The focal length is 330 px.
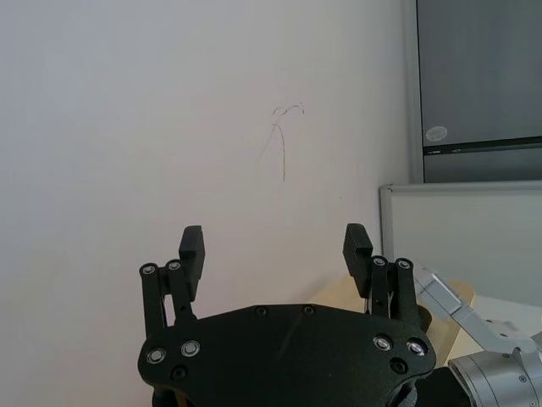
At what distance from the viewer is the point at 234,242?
0.56 m

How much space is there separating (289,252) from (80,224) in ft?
1.37

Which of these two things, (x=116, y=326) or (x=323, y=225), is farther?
(x=323, y=225)

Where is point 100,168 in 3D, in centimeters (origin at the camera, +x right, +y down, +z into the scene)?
(-19.5, -4.2, 38.0)

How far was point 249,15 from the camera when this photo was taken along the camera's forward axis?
54.7 cm

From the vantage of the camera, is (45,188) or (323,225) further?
(323,225)

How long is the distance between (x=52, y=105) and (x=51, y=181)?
7.7 centimetres

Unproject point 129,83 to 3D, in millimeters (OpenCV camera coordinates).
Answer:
(-169, -146, 398)

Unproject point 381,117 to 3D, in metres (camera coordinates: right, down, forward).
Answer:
(0.352, -0.277, 1.053)

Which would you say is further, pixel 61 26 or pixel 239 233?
pixel 239 233

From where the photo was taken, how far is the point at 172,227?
466 millimetres

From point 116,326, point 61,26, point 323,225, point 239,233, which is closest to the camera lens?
point 61,26

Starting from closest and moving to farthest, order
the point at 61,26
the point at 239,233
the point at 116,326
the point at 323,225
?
the point at 61,26
the point at 116,326
the point at 239,233
the point at 323,225

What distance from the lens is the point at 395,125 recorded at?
116.1cm

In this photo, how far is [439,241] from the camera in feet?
3.12

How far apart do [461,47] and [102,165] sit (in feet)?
4.25

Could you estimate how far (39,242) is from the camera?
1.106 feet

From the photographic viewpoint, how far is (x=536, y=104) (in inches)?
42.65

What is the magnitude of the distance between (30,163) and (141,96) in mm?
149

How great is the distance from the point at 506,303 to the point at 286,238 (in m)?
0.64

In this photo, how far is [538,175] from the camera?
110.7 centimetres

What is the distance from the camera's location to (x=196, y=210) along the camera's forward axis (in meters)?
0.50

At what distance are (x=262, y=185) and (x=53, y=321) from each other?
0.37 meters
